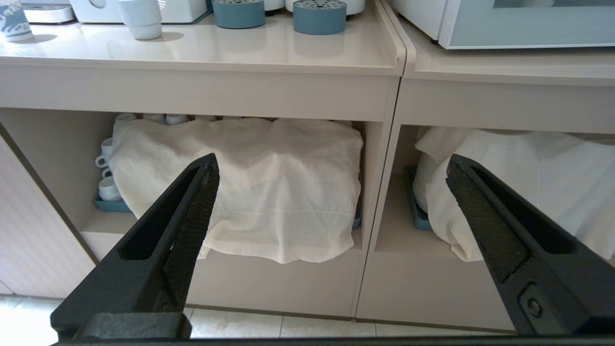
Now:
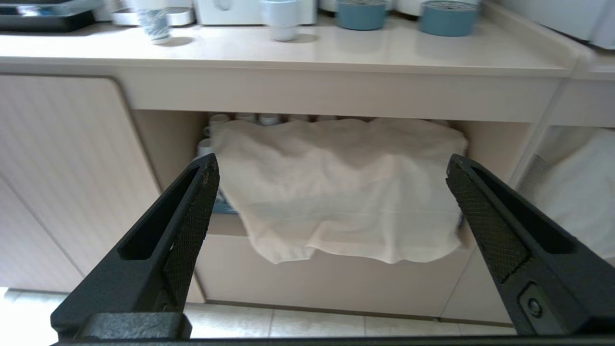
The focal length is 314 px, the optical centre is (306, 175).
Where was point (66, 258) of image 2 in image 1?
out of view
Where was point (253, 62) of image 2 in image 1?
[92, 61]
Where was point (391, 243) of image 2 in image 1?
[283, 243]
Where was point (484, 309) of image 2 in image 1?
[395, 309]
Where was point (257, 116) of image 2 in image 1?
[164, 115]
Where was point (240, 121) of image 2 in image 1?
[143, 120]
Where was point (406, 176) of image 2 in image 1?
[295, 176]
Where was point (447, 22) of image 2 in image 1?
[312, 20]
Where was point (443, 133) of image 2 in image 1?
[339, 133]
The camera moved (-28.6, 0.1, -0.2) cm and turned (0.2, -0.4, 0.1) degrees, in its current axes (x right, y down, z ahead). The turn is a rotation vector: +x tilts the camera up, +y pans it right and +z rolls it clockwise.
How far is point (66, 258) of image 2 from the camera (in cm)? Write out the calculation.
Match in image 1: out of view, so can't triangulate
Depth ≈ 103.7 cm
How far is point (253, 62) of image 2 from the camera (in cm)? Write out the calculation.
Match in image 1: (92, 61)
Lens distortion: small
Without the rotation = (92, 61) rotated by (-0.2, 0.4, -0.1) degrees = (95, 63)
Parallax in x = 95 - 253 = -158 px
Pixels from centre = 95 - 306 = -211 px
Depth = (focal length * move right - pixels from centre * move ahead) / parallax = (314 * (-28.6) - (-211) * (-0.2)) / (-158) = (-8980.4 - 42.2) / (-158) = -9022.6 / (-158) = 57.1 cm
